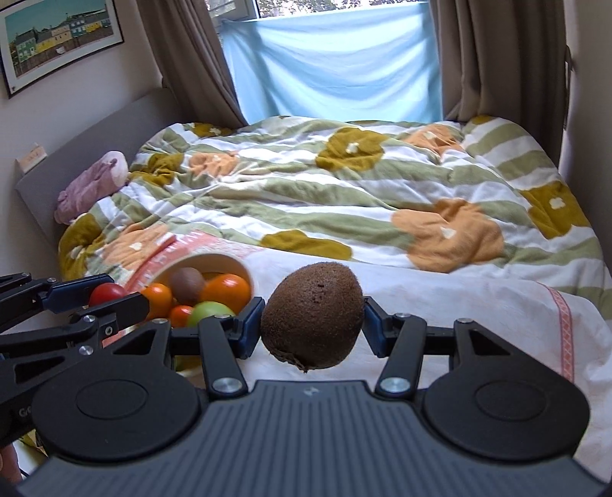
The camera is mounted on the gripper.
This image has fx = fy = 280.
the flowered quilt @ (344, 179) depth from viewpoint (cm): 86.8
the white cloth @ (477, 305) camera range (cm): 28.7
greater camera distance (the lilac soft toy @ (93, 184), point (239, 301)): lilac soft toy @ (93, 184)
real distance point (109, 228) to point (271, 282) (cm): 87.9
